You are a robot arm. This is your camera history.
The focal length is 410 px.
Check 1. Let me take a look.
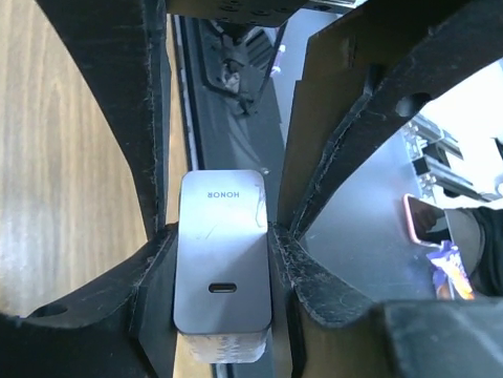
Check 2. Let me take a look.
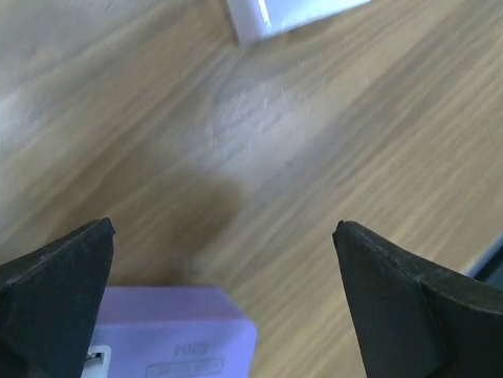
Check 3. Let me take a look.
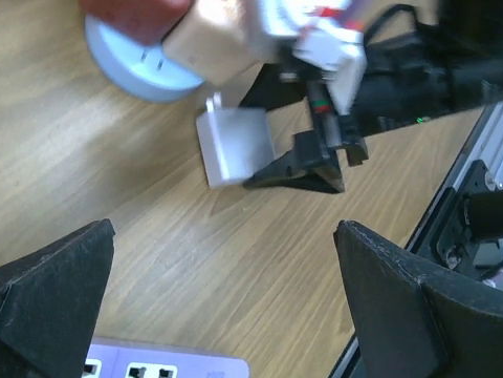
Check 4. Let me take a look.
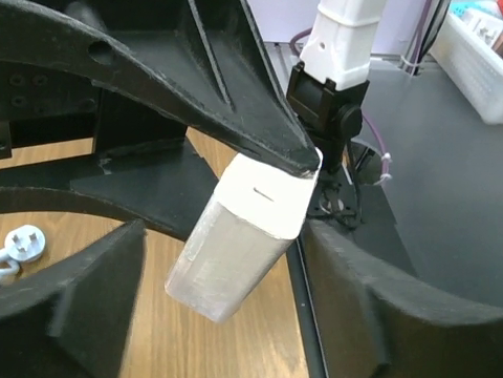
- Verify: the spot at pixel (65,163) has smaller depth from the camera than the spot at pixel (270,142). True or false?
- false
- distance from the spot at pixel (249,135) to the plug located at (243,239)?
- The direct distance between the spot at pixel (249,135) and the plug located at (243,239) works out to 3.5 centimeters.
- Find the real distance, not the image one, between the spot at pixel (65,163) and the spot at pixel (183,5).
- The estimated distance from the spot at pixel (183,5) to the spot at pixel (65,163) is 8.8 centimeters.
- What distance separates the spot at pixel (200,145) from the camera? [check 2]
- Looking through the camera, the spot at pixel (200,145) is about 18.0 centimeters away.
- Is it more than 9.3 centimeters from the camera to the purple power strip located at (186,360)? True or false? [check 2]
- true
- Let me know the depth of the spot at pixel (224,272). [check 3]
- The spot at pixel (224,272) sits 32.5 centimeters from the camera.
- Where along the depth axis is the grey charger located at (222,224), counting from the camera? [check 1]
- Seen from the camera, the grey charger located at (222,224) lies at a depth of 13.4 centimeters.
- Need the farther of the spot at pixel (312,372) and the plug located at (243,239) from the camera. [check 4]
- Comparing the plug located at (243,239) and the spot at pixel (312,372), the more distant object is the spot at pixel (312,372).
